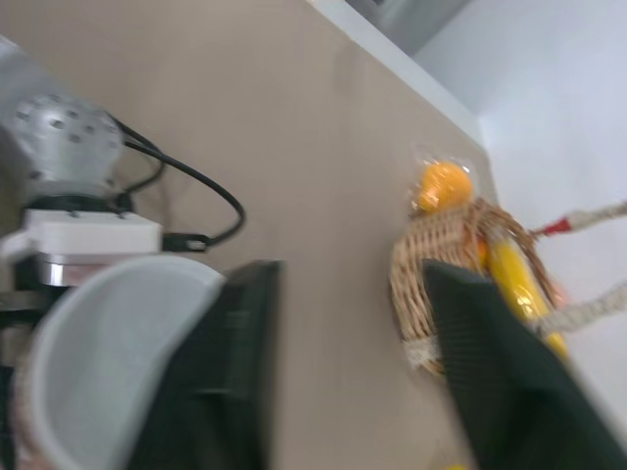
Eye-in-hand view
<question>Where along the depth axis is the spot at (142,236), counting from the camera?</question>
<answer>About 17.5 centimeters</answer>
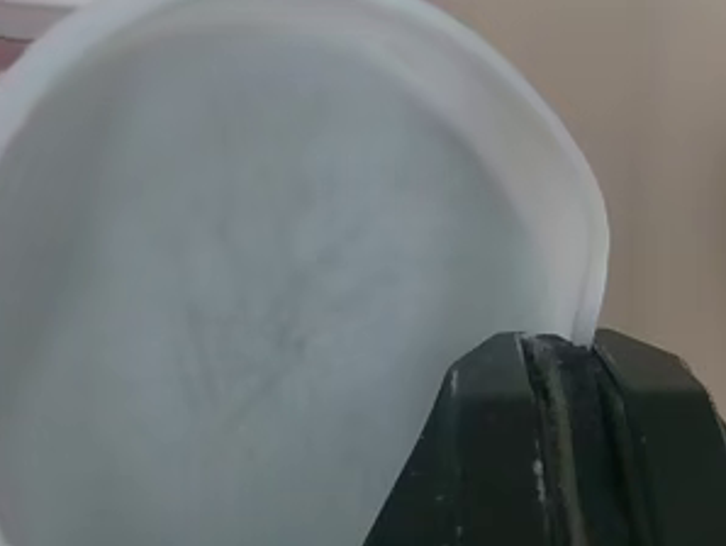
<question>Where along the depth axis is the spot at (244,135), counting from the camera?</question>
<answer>About 9.6 centimeters</answer>
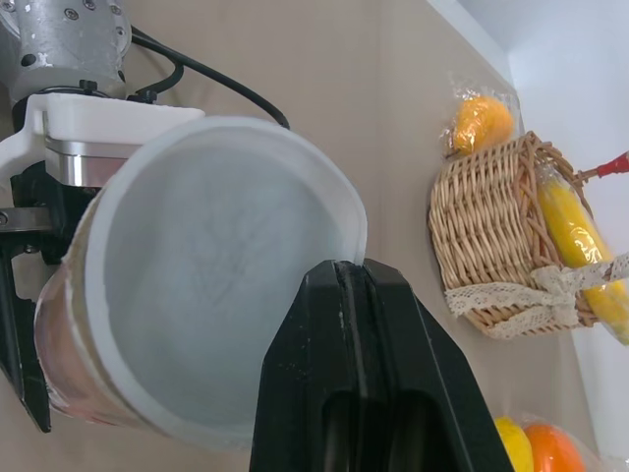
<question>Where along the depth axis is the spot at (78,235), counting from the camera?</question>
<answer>About 7.2 centimeters</answer>
